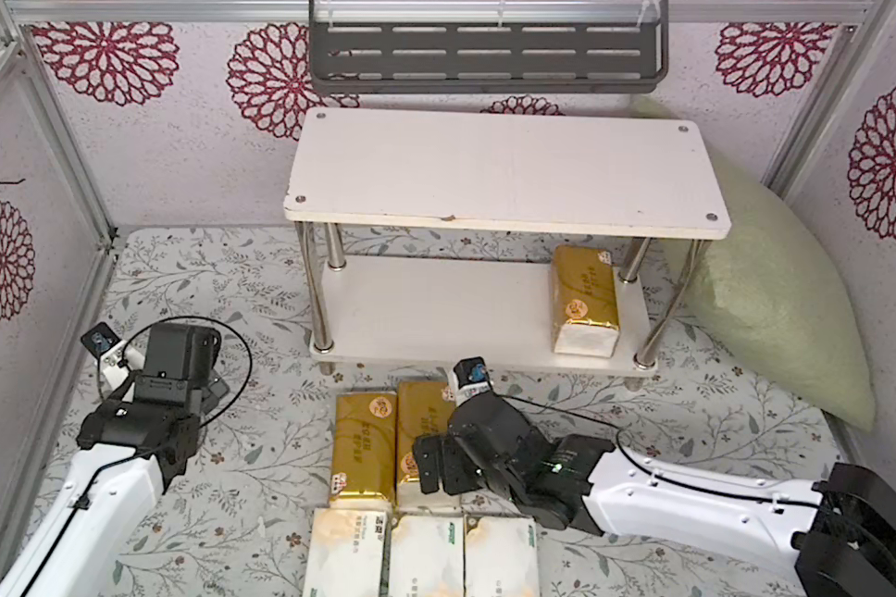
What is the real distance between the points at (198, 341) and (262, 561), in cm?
36.3
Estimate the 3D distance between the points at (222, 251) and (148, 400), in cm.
61.4
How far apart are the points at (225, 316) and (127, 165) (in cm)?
31.6
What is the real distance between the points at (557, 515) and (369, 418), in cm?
35.3
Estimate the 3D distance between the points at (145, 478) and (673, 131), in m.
0.724
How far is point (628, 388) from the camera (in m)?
1.031
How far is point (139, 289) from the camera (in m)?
1.161
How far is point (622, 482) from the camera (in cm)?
57.7
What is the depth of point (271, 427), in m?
0.993
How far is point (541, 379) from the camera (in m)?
1.044
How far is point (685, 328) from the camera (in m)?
1.101
